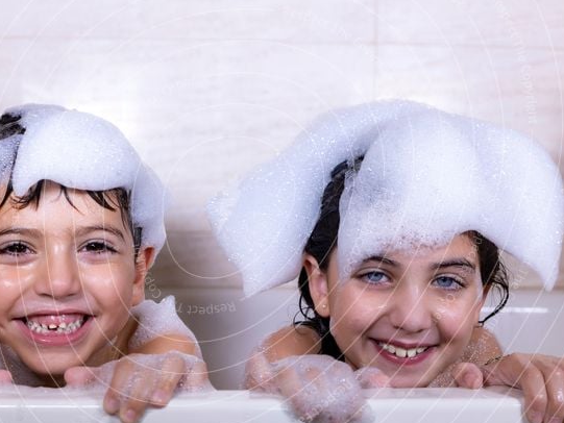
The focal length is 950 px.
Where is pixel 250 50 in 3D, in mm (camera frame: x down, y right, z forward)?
(-182, -36, 1083)

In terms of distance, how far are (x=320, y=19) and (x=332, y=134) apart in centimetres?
19

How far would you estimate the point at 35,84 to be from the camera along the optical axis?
3.27ft

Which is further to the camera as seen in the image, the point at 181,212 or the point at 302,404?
the point at 181,212

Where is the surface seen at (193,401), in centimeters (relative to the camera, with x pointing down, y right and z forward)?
(14, -6, 67)

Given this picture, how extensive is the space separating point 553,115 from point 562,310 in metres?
0.25

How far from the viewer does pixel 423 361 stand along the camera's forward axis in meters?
0.87

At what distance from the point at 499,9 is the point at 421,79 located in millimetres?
130

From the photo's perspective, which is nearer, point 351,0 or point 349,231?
point 349,231

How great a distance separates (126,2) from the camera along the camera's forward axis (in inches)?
42.1

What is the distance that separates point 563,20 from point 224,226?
1.49 ft

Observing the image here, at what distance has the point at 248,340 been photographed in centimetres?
101

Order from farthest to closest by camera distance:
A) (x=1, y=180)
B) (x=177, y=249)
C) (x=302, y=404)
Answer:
1. (x=177, y=249)
2. (x=1, y=180)
3. (x=302, y=404)

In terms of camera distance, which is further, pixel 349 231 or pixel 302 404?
pixel 349 231

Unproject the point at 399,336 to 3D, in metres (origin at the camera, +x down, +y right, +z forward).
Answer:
(0.11, 0.11, 0.86)

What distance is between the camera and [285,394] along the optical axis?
0.71 metres

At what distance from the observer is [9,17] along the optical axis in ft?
3.43

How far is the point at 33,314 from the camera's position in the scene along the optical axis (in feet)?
2.77

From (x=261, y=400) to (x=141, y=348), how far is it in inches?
8.9

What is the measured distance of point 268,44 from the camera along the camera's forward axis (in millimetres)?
1086

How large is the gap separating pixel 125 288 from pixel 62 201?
103 millimetres

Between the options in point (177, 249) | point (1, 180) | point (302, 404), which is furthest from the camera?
point (177, 249)

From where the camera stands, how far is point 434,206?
0.86 metres
